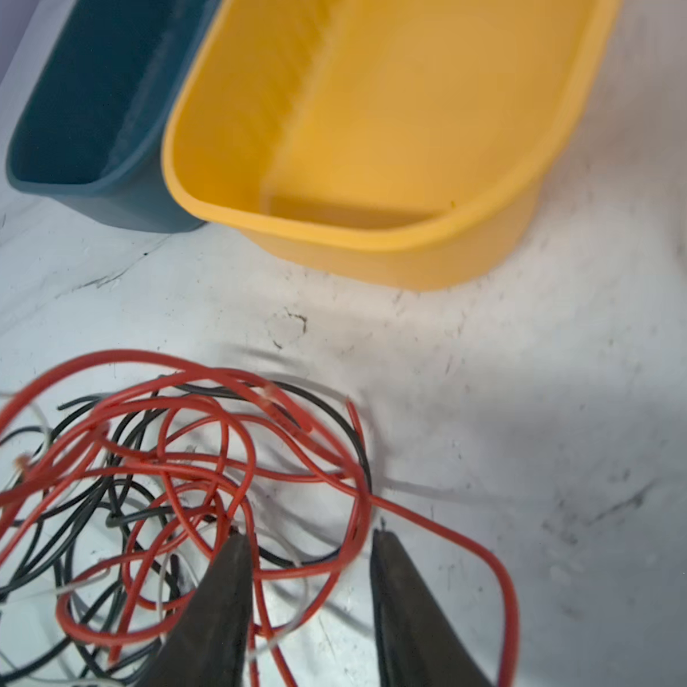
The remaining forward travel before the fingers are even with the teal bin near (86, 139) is 26.6 cm.
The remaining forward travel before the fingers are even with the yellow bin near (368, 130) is 16.8 cm.
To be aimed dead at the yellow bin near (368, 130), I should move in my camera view up.
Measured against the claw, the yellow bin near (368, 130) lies right.
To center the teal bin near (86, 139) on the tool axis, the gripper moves 16.5 cm left and 7.8 cm up.
